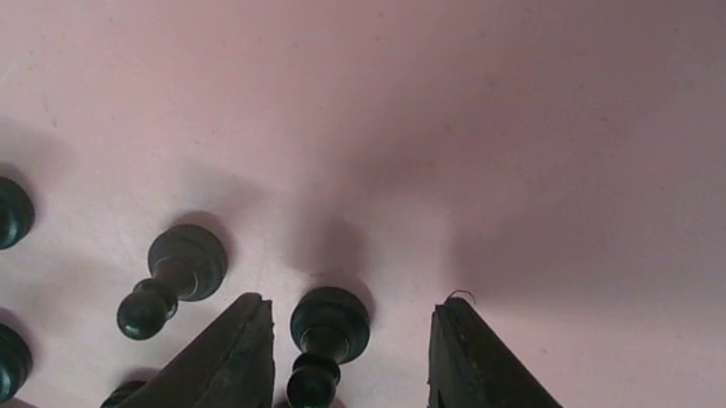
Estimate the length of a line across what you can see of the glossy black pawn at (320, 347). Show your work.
Physical size ≈ 2.3 cm
Endpoints: (290, 407), (348, 293)
Size in the image = √((348 - 290)² + (407 - 293)²) = 128 px
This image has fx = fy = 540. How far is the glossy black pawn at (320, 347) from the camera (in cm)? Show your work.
Distance = focal length × physical size / size in the image = 540 × 2.3 / 128 = 9.7 cm
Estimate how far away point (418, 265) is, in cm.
10.2
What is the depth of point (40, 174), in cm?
11.1
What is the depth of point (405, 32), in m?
0.091
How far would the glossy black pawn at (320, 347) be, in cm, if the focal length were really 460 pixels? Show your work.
Distance = focal length × physical size / size in the image = 460 × 2.3 / 128 = 8.3 cm
